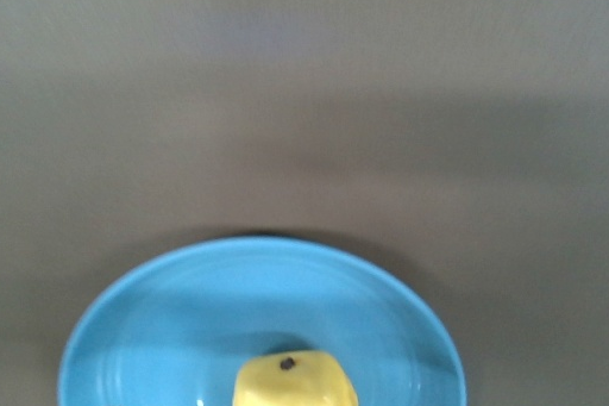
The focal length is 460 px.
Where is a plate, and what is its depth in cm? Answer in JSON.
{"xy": [157, 349], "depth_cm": 22.8}
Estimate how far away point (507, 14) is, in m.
0.175
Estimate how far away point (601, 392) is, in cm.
24.4
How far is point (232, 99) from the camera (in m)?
0.188
